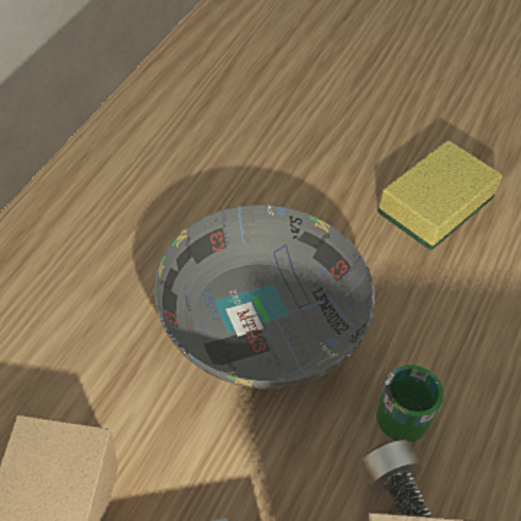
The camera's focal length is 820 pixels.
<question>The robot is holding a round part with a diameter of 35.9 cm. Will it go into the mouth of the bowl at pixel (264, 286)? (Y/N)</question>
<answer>N</answer>
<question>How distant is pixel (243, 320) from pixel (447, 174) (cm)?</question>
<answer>23.3 cm</answer>
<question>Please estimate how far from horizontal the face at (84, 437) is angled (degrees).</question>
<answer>0°</answer>
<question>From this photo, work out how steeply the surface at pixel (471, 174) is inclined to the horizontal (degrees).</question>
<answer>0°</answer>
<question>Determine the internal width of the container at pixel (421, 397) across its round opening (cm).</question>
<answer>3.5 cm</answer>
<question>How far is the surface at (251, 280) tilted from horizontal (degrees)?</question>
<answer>0°</answer>
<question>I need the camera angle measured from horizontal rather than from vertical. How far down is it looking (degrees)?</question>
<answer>52°</answer>
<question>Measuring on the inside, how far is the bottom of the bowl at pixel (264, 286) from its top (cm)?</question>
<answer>4.3 cm</answer>
